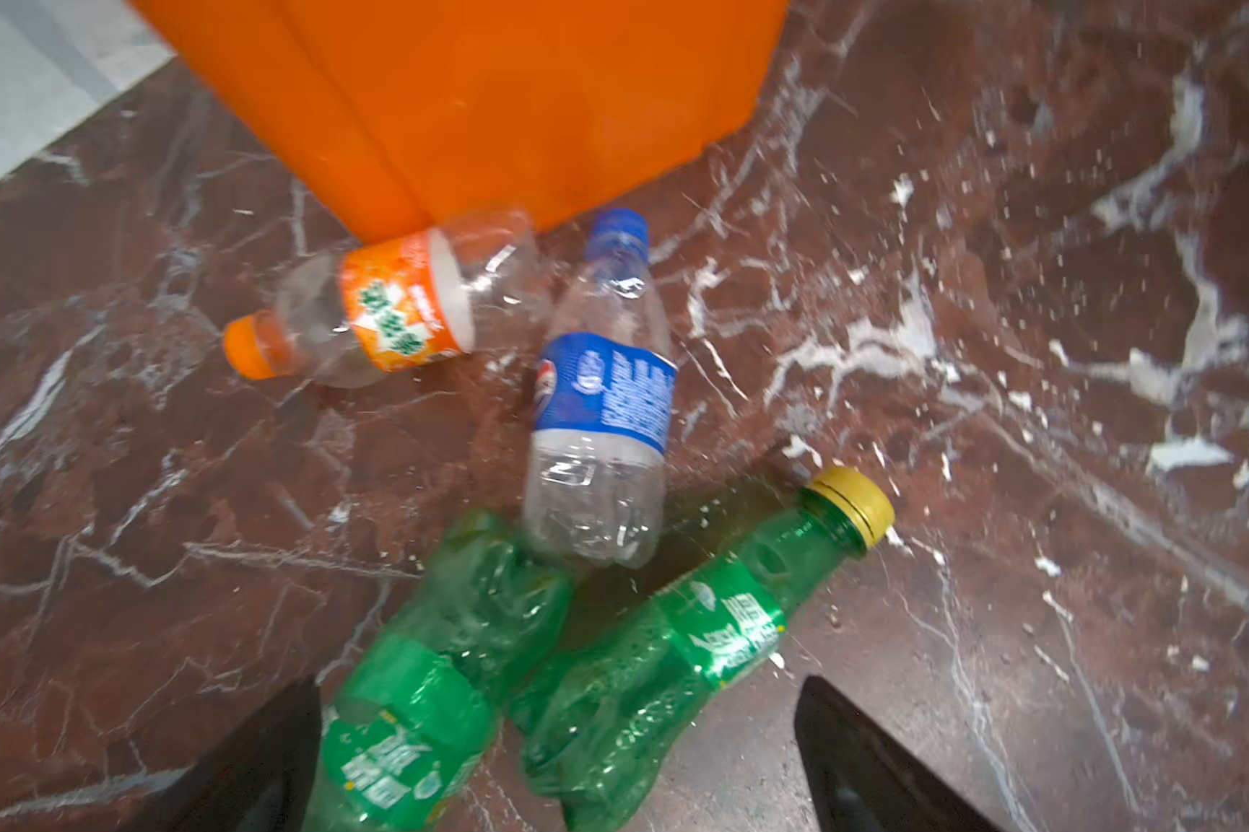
To give the green bottle at 605,708 more sideways clearance from the orange-label bottle at 393,304, which way should the green bottle at 605,708 be slid in the image, right or left?
right
If a caption for this image read 'the yellow cap at 841,485 is on the right, the orange-label bottle at 393,304 is on the left', would the caption contain an error?
no
After turning the picture upside down, would the orange-label bottle at 393,304 end up nearer the bottom edge than the green bottle at 605,708?
yes
To keep a napkin apart from the yellow cap at 841,485, which side of the photo, right or left, should it be placed on?
left
